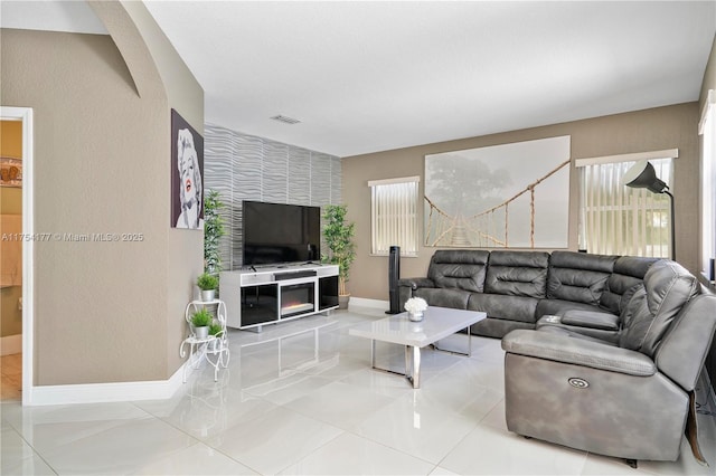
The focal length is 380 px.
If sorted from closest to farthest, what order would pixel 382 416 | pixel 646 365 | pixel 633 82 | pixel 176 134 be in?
pixel 646 365 < pixel 382 416 < pixel 176 134 < pixel 633 82

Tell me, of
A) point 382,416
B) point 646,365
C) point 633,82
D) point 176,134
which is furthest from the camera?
point 633,82

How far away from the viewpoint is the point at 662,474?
1900 mm

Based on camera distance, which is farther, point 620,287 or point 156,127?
point 620,287

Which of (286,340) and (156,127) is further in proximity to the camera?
(286,340)

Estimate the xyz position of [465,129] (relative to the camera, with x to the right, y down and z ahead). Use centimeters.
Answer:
(145, -147, 515)

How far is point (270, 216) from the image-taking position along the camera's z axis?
5336mm

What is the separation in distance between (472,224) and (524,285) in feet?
4.07

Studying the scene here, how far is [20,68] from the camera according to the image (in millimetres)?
2730

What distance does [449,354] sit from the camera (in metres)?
3.87

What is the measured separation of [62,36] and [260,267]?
131 inches

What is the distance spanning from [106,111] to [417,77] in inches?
100

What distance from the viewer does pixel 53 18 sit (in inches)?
103

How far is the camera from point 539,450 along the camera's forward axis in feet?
6.90

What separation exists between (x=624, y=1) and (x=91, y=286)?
160 inches

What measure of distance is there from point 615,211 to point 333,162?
4.34 meters

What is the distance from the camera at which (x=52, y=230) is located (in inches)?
109

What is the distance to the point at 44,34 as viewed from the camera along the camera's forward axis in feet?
9.02

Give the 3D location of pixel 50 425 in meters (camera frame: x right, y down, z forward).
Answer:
(-1.94, 1.18, 2.41)

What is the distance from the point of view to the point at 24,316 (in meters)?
2.70

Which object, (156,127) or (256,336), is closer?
(156,127)

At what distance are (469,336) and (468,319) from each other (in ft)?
0.73

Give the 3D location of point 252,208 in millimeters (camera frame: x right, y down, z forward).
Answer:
(-1411, -396, 5109)
